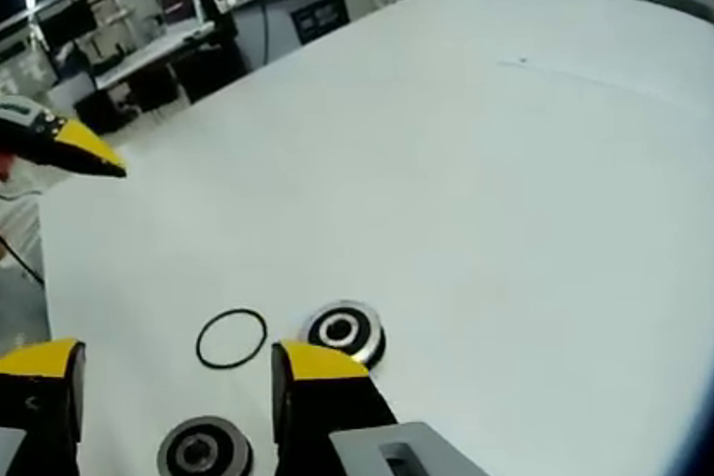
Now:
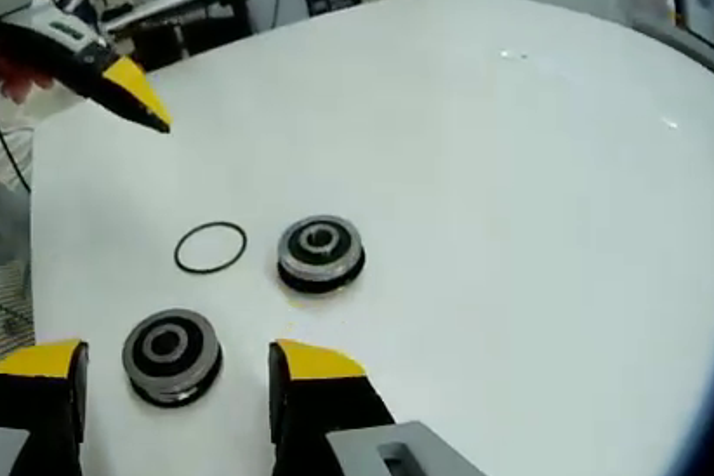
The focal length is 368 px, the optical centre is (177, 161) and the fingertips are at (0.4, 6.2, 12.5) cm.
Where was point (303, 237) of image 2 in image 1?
[322, 329]
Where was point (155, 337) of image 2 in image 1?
[187, 447]
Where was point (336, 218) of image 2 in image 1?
[352, 302]
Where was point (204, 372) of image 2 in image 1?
out of view
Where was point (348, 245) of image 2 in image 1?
[368, 333]
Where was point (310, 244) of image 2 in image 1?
[329, 337]
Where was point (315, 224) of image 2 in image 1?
[333, 314]
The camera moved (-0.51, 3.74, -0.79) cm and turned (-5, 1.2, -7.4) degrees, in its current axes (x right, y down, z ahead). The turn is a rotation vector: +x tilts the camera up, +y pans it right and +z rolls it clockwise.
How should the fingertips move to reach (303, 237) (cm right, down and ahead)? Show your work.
Same point in image 1: (322, 329)
Lens distortion: too large to triangulate
Depth ≈ 16.8 cm
Right of the camera ≈ 6.1 cm
Down from the camera ≈ 3.7 cm
Offset = (right, down, depth) - fingertips = (6.1, 3.7, 16.8) - (0.4, 6.2, 12.5) = (5.7, -2.5, 4.3) cm
Would the fingertips close on that exact spot? no
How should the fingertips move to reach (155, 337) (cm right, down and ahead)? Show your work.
Same point in image 1: (187, 447)
Lens distortion: too large to triangulate
Depth ≈ 14.3 cm
Right of the camera ≈ -0.9 cm
Down from the camera ≈ 7.5 cm
Offset = (right, down, depth) - fingertips = (-0.9, 7.5, 14.3) - (0.4, 6.2, 12.5) = (-1.3, 1.3, 1.8) cm
Would the fingertips close on that exact spot? no
